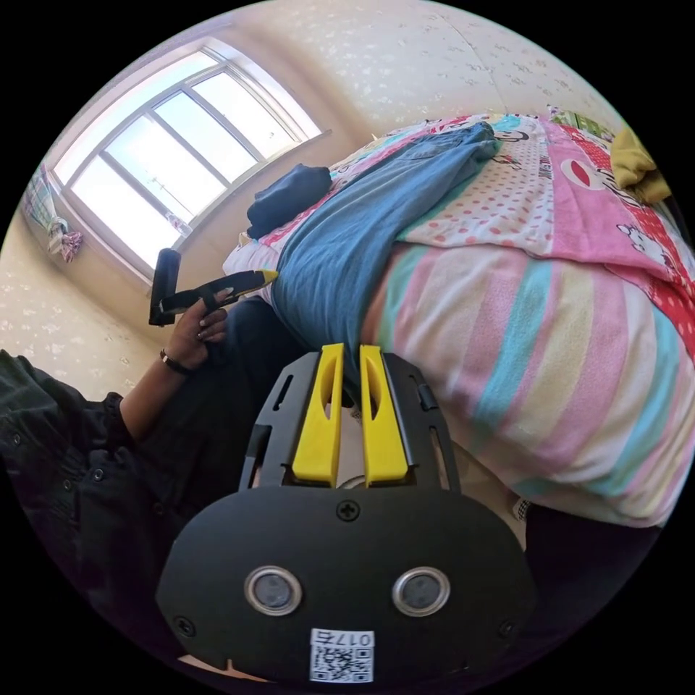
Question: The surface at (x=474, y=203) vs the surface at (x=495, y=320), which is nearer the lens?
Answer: The surface at (x=495, y=320)

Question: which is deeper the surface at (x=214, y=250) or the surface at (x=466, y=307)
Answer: The surface at (x=214, y=250)

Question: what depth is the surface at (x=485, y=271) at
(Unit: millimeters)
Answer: 111 mm

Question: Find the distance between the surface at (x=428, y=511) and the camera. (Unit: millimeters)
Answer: 42 mm

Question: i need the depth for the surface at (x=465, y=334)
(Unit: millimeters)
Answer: 117 mm

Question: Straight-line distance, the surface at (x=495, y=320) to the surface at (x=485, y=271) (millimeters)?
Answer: 36 mm

